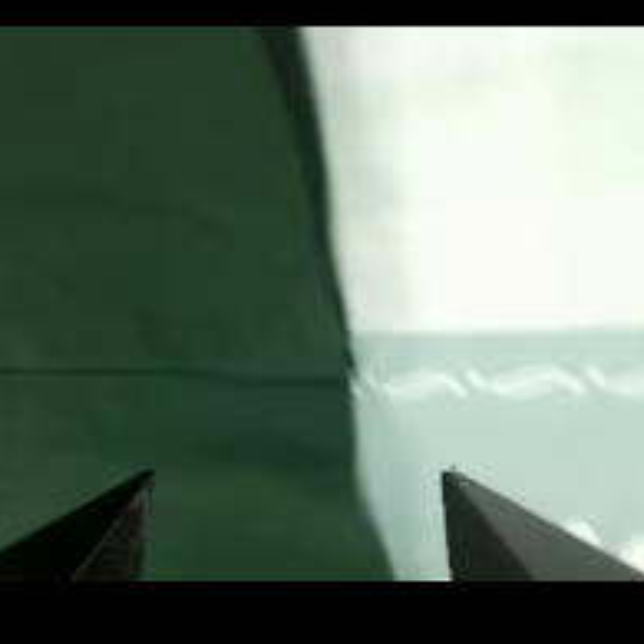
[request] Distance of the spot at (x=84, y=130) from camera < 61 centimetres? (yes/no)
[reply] Yes
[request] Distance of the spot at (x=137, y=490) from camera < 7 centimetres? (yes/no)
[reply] No
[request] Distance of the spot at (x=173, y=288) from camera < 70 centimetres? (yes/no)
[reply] Yes
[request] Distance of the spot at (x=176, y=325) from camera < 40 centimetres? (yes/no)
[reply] Yes
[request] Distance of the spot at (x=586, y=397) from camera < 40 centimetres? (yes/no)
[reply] Yes
